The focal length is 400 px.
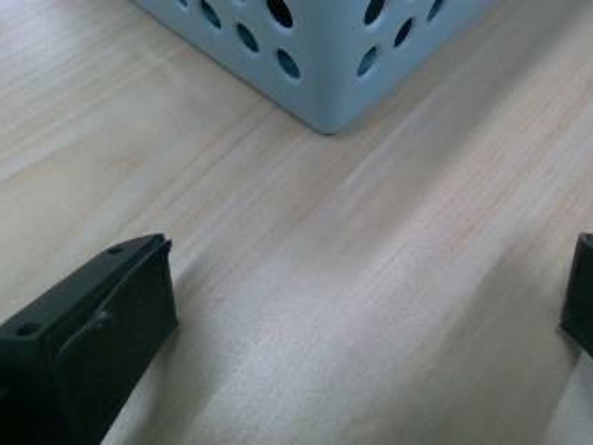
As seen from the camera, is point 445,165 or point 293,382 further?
point 445,165

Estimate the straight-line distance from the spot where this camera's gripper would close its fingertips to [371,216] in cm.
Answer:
1.0

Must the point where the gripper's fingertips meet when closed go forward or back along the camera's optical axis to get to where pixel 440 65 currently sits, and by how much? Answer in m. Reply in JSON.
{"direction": "forward", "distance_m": 0.023}

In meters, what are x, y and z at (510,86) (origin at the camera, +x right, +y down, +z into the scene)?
(0.072, -0.046, 0.130)

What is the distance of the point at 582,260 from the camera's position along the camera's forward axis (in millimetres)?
74

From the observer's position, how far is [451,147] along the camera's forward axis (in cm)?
12.1

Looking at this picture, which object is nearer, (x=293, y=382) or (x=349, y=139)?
(x=293, y=382)

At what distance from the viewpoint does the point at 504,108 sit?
0.126 meters

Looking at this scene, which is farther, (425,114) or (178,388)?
(425,114)

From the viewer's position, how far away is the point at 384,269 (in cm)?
10.7

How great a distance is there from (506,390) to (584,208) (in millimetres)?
57

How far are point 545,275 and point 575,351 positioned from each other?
0.065ft

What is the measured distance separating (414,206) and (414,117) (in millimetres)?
32

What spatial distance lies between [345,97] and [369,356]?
69mm

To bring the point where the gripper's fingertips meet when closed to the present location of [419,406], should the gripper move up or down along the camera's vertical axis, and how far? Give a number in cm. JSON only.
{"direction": "down", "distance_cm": 3.6}

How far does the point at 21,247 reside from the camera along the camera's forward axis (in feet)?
0.392

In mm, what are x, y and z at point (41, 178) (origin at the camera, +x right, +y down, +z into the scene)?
(-77, -13, 129)

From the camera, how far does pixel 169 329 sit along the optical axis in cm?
9.7

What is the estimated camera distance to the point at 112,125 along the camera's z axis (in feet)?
0.444

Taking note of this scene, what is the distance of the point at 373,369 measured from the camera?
9.6cm

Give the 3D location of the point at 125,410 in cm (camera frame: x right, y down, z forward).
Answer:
(-3.9, 4.3, 9.5)

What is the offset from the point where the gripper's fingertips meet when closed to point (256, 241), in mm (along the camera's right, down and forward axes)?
(-30, -2, 1)

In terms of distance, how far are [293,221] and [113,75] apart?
8.6cm

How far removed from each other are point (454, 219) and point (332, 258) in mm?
37

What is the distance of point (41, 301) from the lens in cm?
6.4
